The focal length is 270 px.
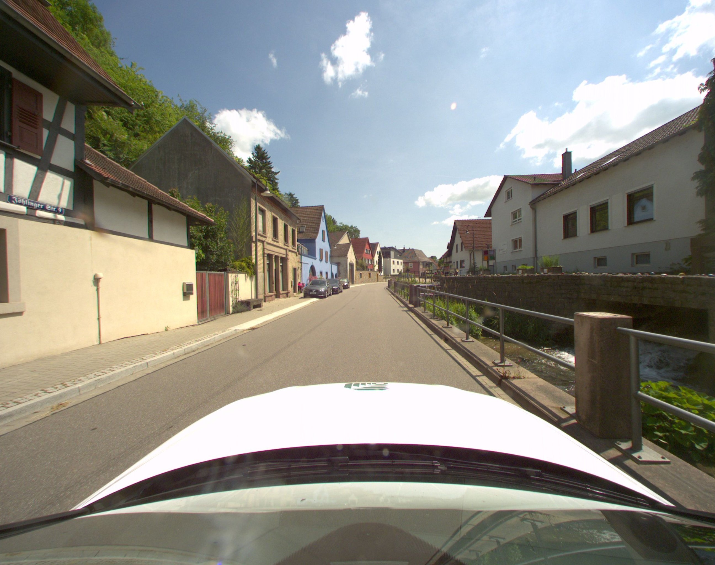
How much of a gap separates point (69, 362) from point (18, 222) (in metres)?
2.49

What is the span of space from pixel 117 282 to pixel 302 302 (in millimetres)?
11037

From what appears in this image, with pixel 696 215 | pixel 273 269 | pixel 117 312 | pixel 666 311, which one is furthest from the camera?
pixel 273 269

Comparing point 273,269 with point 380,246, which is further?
point 380,246

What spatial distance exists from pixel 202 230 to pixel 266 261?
16.6ft

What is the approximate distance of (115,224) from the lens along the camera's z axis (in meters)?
6.60

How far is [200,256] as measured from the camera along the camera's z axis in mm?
10277

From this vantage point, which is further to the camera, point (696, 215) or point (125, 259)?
point (696, 215)

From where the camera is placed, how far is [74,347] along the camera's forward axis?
5.35 m

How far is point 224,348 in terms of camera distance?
20.3 feet

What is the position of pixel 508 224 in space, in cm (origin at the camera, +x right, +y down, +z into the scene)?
(1501, -576, 2753)

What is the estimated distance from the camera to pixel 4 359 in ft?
14.1

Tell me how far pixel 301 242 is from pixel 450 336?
1171 inches

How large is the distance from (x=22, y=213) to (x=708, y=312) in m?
13.1

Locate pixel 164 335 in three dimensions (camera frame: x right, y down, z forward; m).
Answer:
(-5.35, 1.46, 7.25)

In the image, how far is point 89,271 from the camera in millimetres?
5750

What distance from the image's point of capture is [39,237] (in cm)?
487

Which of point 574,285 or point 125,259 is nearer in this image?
point 125,259

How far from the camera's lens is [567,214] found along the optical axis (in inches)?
767

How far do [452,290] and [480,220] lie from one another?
109 ft

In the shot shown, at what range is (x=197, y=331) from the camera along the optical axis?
25.4ft

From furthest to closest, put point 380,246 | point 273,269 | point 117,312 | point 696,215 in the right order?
point 380,246 > point 273,269 > point 696,215 > point 117,312

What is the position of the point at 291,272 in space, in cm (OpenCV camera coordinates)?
(-612, -68, 2323)
